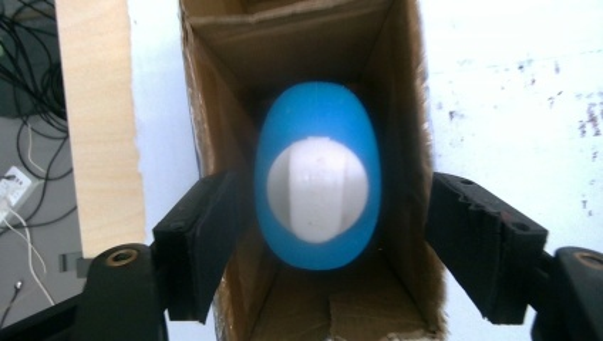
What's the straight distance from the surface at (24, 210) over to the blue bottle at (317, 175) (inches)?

~44.3 inches

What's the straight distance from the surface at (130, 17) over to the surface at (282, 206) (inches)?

~12.1 inches

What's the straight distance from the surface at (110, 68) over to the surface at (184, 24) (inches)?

~9.3 inches

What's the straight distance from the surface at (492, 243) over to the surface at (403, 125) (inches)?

~3.3 inches

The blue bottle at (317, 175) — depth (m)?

~0.092 meters

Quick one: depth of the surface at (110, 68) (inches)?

~12.1 inches

